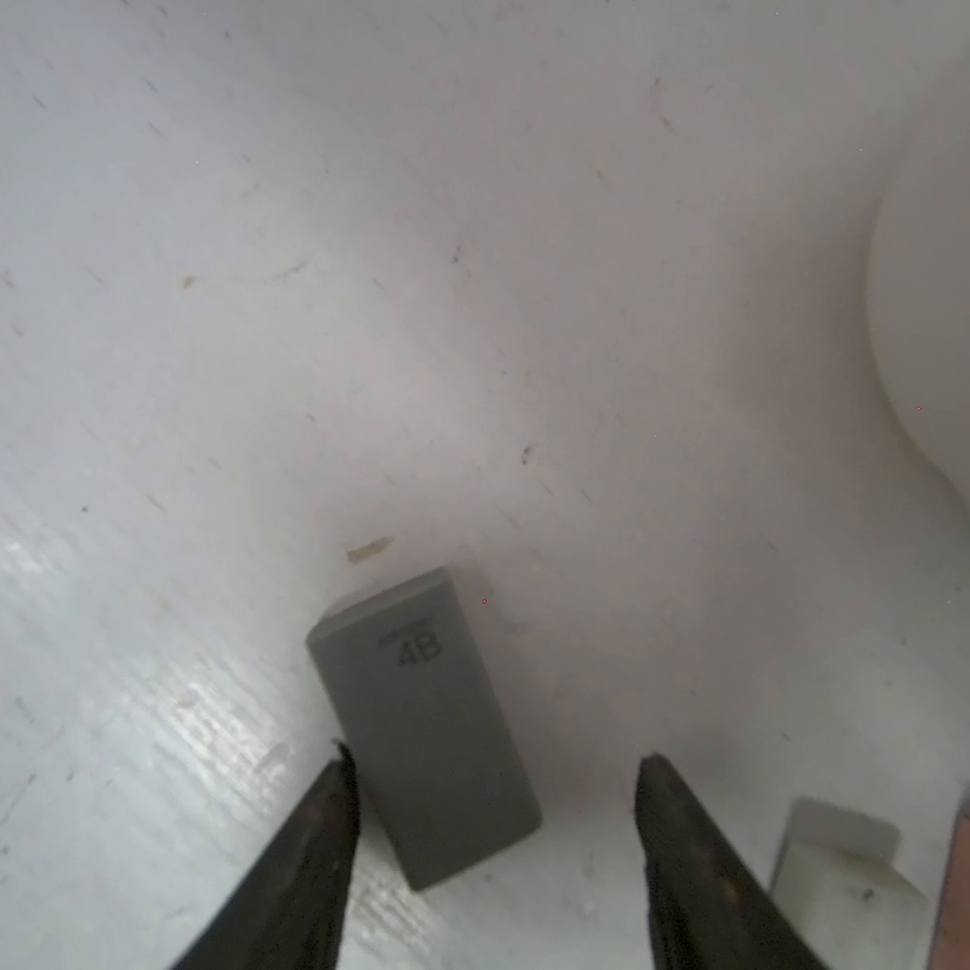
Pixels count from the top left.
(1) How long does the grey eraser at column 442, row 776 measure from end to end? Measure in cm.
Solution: ~4.5 cm
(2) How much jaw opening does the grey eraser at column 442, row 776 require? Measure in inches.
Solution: ~1.0 in
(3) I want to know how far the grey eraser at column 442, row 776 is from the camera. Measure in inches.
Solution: ~3.5 in
